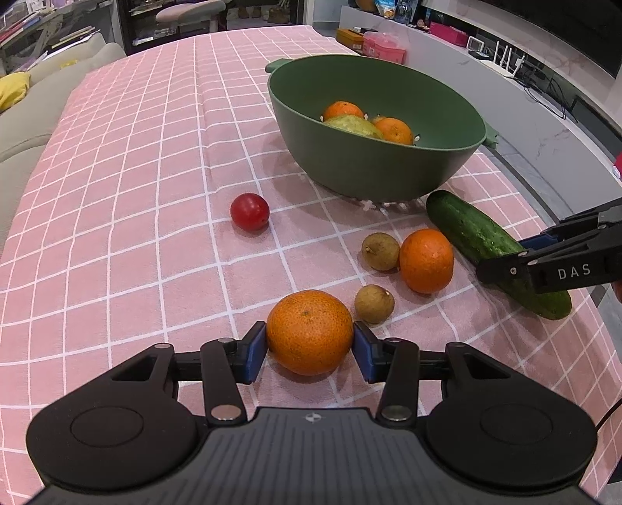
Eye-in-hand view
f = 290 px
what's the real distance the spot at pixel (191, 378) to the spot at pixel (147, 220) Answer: 17.4 centimetres.
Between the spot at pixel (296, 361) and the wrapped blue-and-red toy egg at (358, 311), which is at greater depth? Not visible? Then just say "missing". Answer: missing
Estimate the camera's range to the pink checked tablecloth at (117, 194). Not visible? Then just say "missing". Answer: 23.3 centimetres.
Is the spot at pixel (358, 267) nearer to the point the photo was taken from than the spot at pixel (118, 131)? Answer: Yes.
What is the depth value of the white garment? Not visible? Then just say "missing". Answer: missing
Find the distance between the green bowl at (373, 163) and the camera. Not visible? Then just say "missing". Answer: 18.3 centimetres.
